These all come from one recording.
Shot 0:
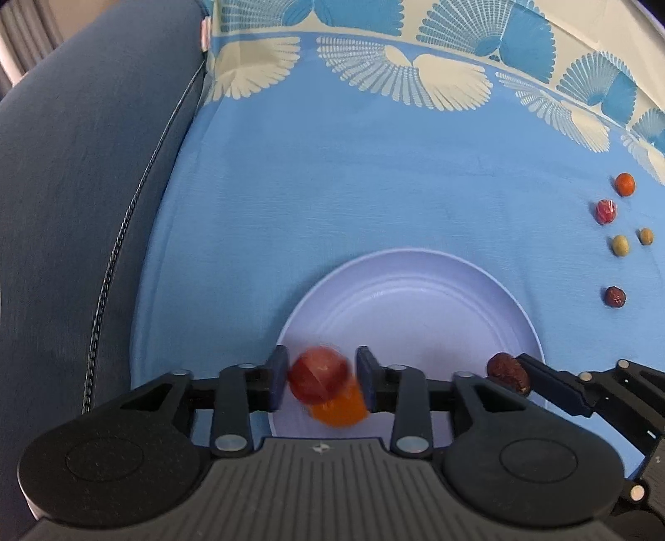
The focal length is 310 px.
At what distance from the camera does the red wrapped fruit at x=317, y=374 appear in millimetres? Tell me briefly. That's 136 mm.
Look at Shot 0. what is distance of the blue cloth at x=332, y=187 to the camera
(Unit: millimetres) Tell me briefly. I'd estimate 267 mm.
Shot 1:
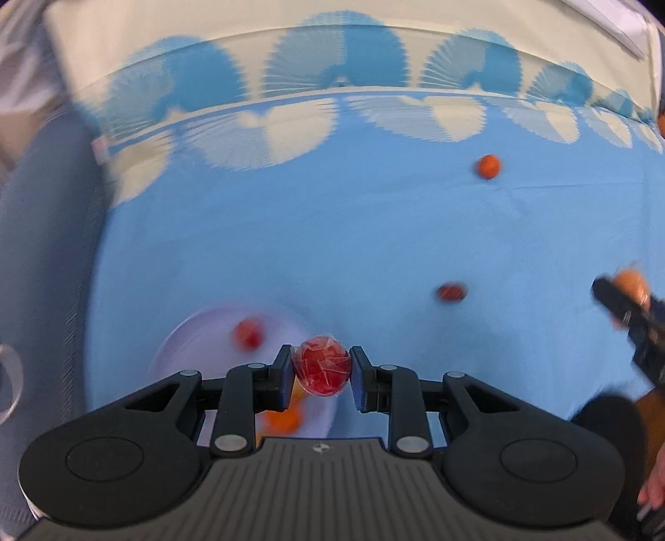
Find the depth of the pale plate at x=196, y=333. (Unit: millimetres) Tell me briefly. The pale plate at x=196, y=333 sits about 314 mm away.
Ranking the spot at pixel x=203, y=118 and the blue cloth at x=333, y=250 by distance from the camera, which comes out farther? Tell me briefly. The spot at pixel x=203, y=118 is farther.
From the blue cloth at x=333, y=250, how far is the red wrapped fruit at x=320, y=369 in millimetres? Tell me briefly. The distance is about 251 mm.
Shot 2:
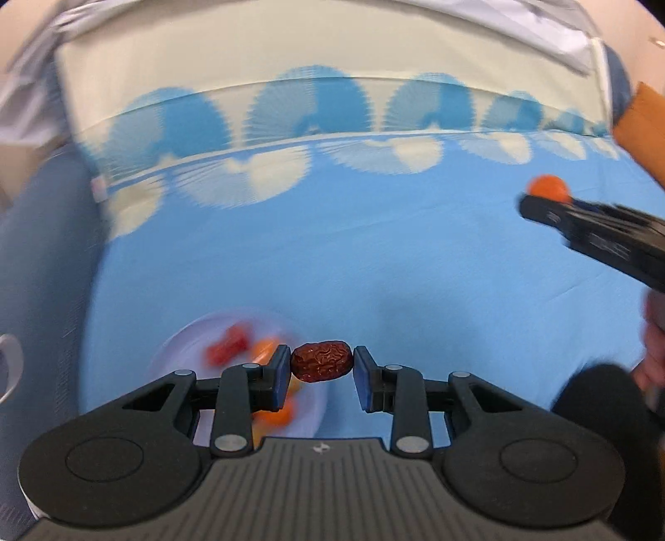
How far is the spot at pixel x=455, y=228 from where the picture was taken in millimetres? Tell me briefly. The camera is 450 mm from the spot at pixel x=455, y=228.
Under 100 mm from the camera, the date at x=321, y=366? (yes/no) No
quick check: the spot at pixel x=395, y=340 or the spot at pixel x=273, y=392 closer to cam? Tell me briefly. It looks like the spot at pixel x=273, y=392 is nearer.
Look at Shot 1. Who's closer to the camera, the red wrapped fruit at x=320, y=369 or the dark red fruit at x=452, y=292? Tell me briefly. the red wrapped fruit
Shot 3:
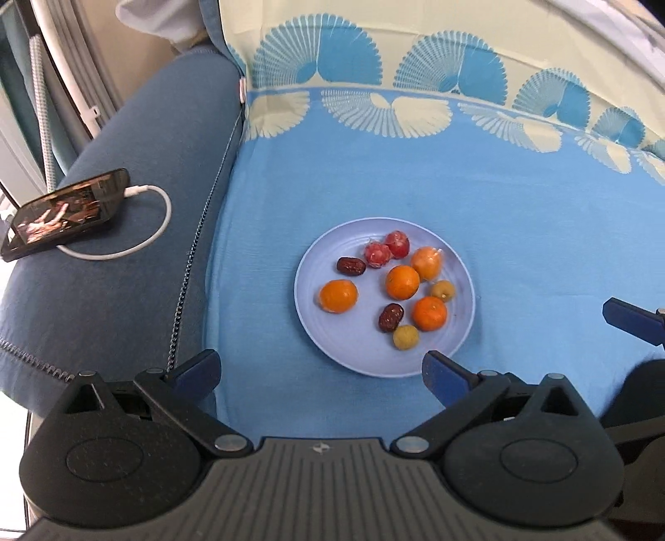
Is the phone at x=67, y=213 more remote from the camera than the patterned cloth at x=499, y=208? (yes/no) No
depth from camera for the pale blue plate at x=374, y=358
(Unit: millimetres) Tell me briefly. Depth: 298 mm.
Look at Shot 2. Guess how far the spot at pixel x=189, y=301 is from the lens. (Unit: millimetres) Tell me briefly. 382 mm or so.
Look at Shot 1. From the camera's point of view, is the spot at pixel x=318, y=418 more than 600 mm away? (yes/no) No
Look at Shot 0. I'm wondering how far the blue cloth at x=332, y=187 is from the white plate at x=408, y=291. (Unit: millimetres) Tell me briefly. About 116 mm apart.
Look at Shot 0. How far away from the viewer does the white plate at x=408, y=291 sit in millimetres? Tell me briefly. Looks like 216 mm.
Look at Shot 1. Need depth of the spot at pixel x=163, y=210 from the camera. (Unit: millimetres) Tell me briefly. 417 mm, roughly.
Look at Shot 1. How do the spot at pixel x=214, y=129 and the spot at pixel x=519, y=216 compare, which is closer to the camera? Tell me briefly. The spot at pixel x=519, y=216 is the nearer one.
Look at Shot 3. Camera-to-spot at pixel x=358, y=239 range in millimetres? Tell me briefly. About 370 mm.
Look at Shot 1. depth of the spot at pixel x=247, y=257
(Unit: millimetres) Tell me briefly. It's 373 mm away.
